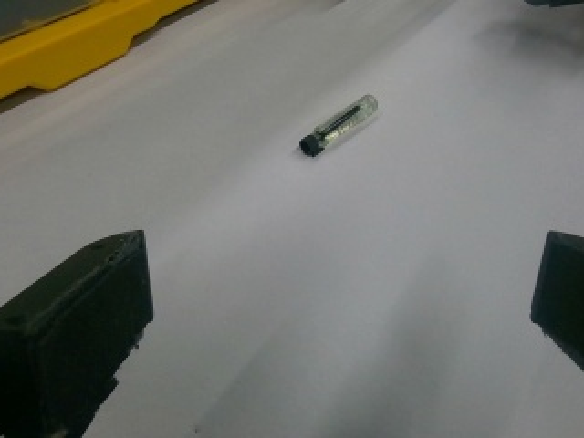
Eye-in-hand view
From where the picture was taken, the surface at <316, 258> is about 15.9 cm away.
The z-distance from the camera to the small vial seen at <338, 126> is 19.7 cm.
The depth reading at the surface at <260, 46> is 25.2 cm.
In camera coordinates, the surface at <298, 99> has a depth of 22.1 cm.
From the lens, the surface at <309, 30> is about 26.7 cm away.
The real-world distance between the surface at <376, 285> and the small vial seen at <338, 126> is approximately 8.5 cm.
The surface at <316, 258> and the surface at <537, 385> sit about 8.9 cm from each other.
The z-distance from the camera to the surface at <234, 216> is 17.1 cm.
